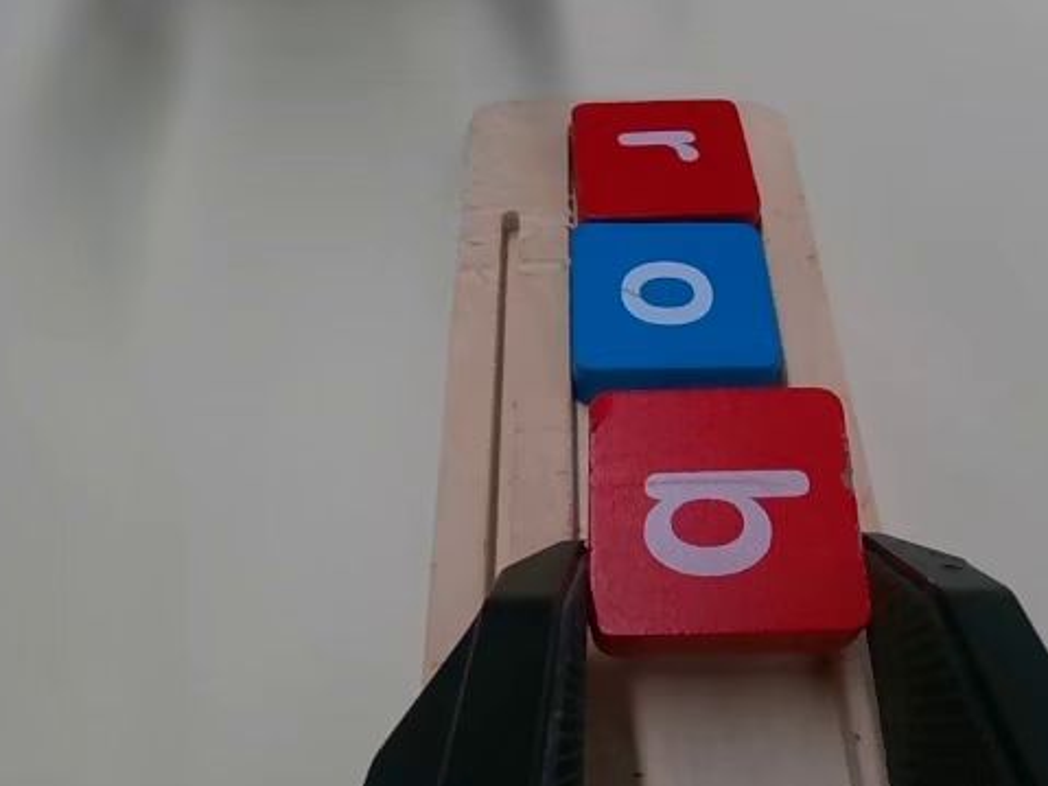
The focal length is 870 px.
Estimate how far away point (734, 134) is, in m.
0.156
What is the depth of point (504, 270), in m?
0.147
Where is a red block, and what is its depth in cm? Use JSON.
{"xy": [723, 506], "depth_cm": 9.9}
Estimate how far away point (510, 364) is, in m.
0.135
